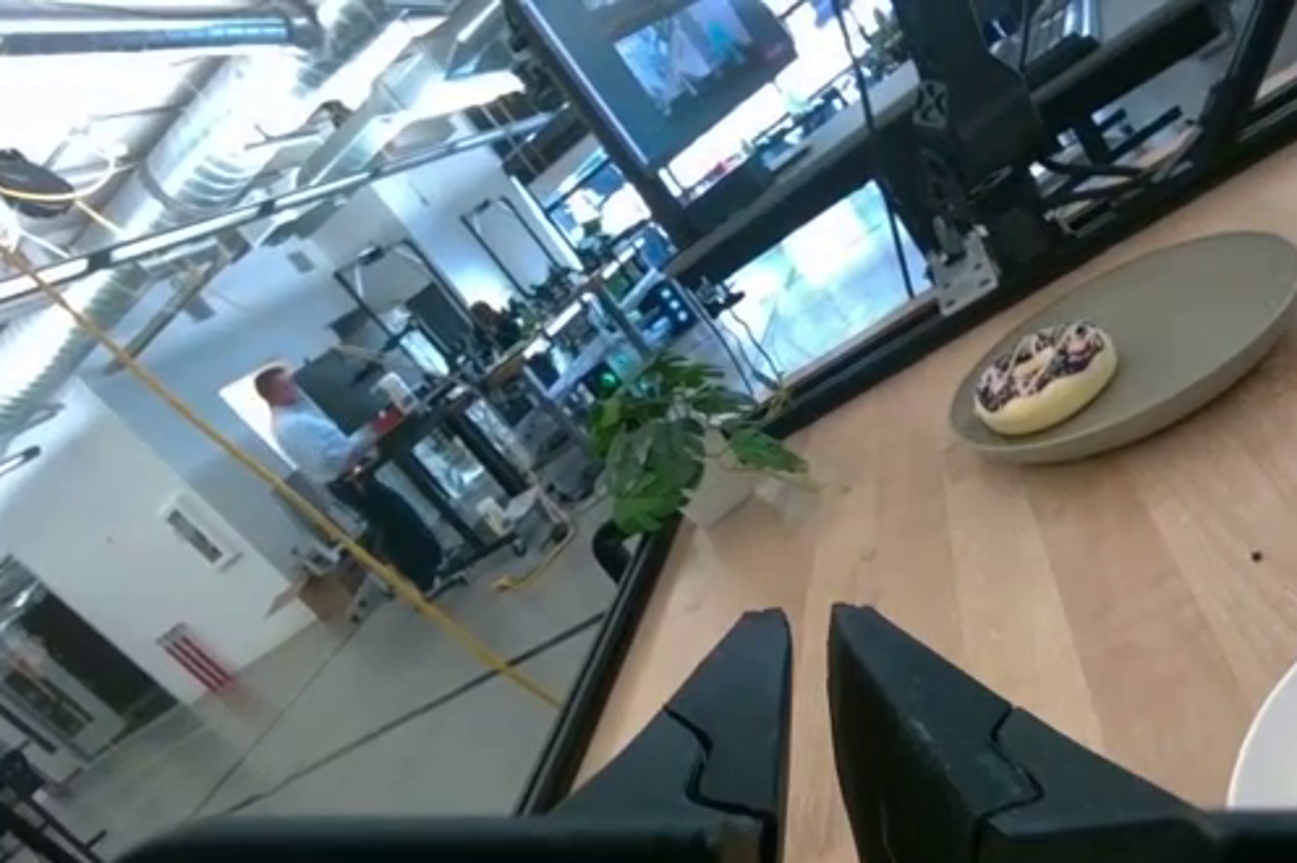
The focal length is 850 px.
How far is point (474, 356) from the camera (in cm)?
402.8
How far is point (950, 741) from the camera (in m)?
0.068
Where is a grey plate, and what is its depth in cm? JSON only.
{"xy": [1212, 309], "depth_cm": 44.4}
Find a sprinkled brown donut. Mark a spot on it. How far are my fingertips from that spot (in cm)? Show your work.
Where the fingertips would meet: at (798, 627), depth ≈ 11.0 cm
Sprinkled brown donut: at (1044, 375), depth ≈ 46.0 cm
Ahead = object depth - fingertip depth = 46.0 - 11.0 = 35.0 cm
Right of the fingertips ≈ 16.6 cm
Down from the fingertips ≈ -7.6 cm
Total distance = sqrt(ahead^2 + right^2 + down^2) = sqrt(35.0^2 + 16.6^2 + (-7.6)^2) = 39.5 cm
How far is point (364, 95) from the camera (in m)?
4.008
